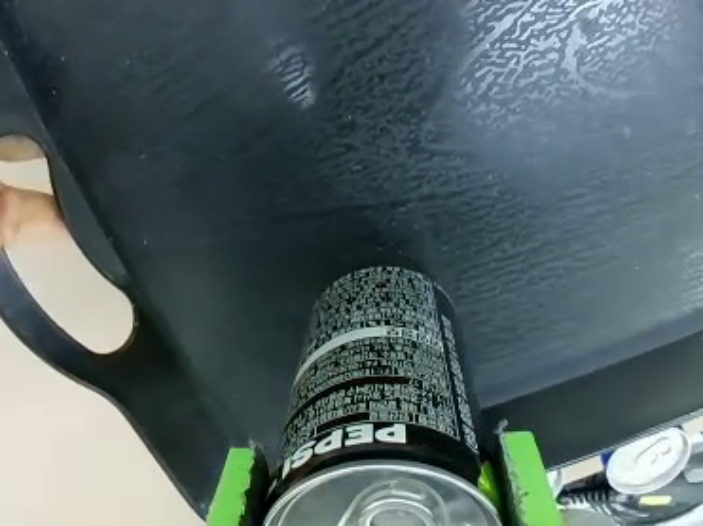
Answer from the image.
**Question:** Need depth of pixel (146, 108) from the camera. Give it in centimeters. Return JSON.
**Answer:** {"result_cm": 22.3}

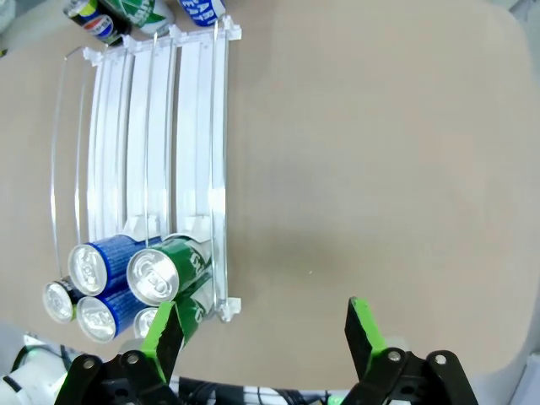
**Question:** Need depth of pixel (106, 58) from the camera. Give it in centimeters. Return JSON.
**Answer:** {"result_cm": 38.5}

